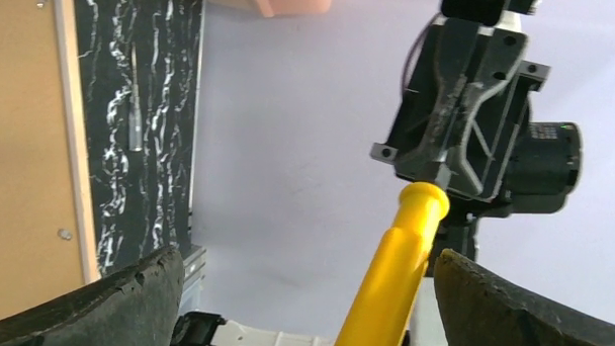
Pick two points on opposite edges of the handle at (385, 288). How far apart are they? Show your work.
Physical size: about 1.6 cm
Edges: (363, 281), (413, 299)
Apparent size = sqrt((413 - 363)^2 + (299 - 281)^2) = 53 px
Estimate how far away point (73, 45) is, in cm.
41.6
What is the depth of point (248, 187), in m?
0.860
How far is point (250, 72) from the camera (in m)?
0.805
